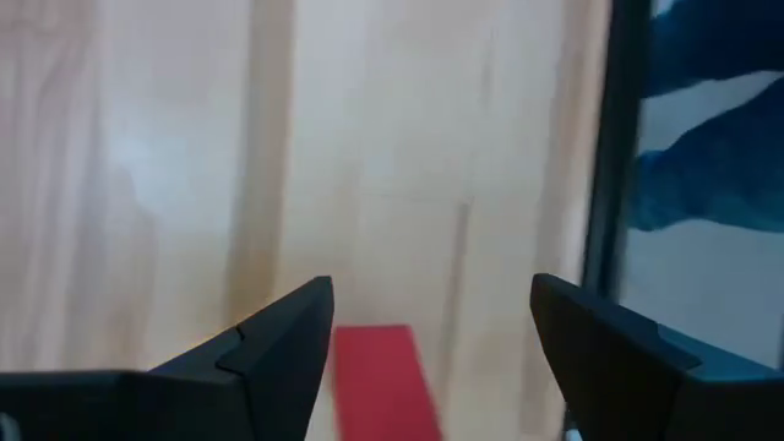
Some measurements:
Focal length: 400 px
(1) Along the gripper's axis, how far is the flat red block ahead of the jaws? Tell me briefly.
Solution: About 0.5 cm along the axis.
(2) Figure out whether the flat red block lies left or right of the hand. Tell me briefly.
Solution: left
(3) need the TCP aimed at the flat red block, camera frame up or down? Tell me briefly.
Solution: Down, in the image.
